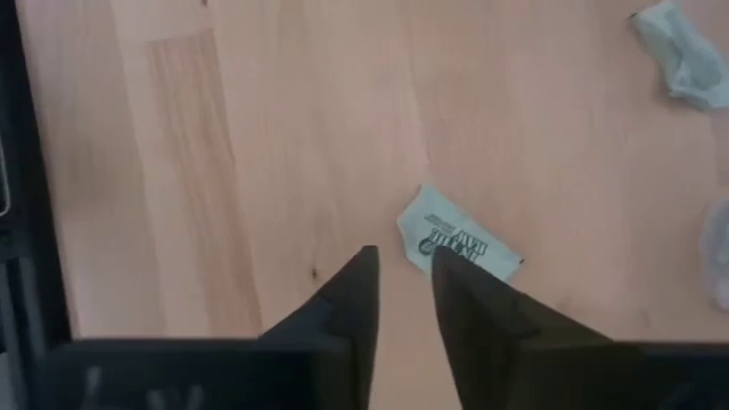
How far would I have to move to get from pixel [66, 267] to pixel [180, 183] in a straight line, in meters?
0.070
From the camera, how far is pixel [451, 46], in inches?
7.2
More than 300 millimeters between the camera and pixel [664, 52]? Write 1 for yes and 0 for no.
0
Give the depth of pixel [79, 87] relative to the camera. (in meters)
0.182
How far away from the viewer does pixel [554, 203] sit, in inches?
7.2
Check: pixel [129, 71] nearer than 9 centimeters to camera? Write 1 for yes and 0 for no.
0
